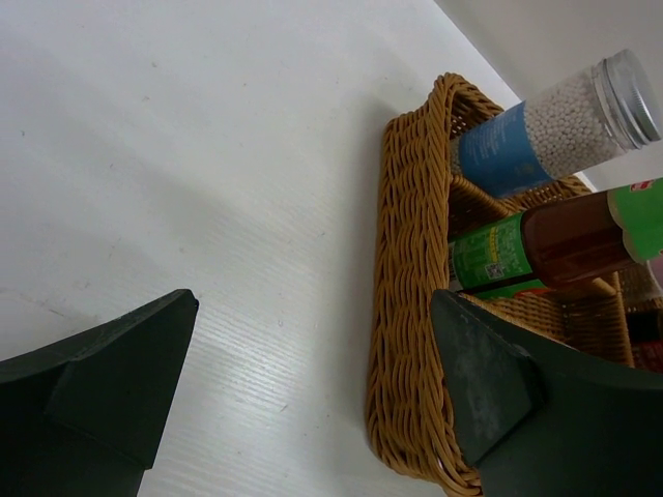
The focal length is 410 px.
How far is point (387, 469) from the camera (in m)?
0.246
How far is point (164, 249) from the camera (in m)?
0.203
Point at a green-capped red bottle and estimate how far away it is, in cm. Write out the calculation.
Location: (549, 247)
Endpoints: (549, 204), (569, 285)
Size in the image = sqrt((569 - 549)^2 + (285 - 204)^2) = 83 px
Real size: about 4.8 cm
Distance = focal length * real size / size in the image = 410 * 4.8 / 83 = 23.7 cm
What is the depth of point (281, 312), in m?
0.233
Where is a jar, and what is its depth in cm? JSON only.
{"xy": [599, 114], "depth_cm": 23.0}
